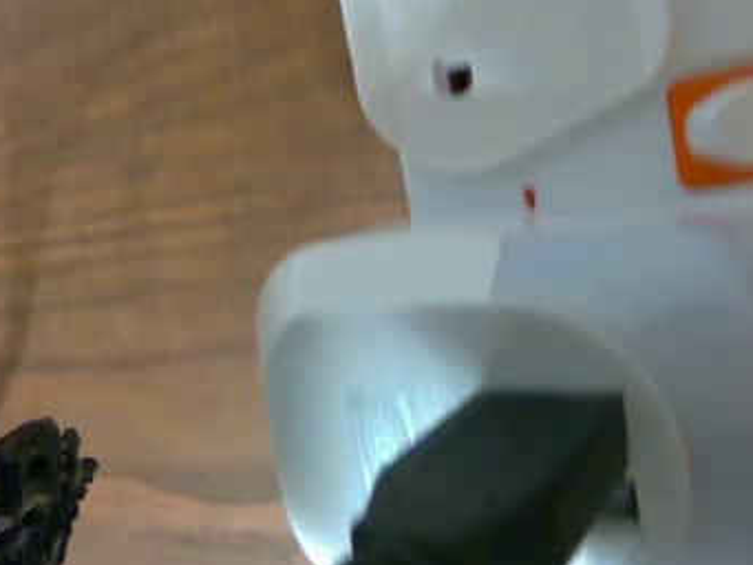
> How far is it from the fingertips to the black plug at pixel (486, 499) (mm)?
approx. 43 mm
